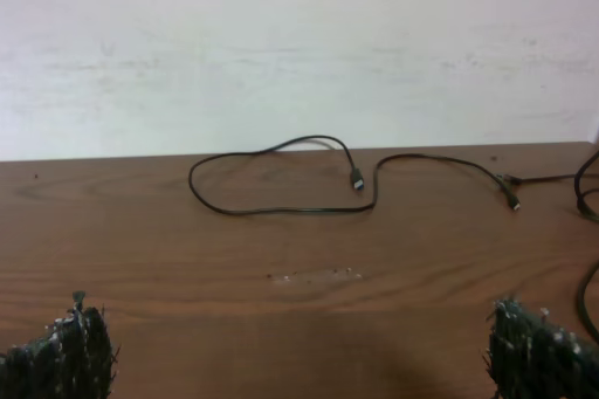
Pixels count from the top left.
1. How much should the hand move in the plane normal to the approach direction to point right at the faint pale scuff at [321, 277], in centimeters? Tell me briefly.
Go 2.4cm to the right and 13.5cm down.
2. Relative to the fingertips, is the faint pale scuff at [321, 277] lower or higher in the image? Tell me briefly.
The faint pale scuff at [321, 277] is higher in the image.
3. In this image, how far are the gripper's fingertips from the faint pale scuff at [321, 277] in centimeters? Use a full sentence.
From the fingertips, the distance to the faint pale scuff at [321, 277] comes to 26.4cm.
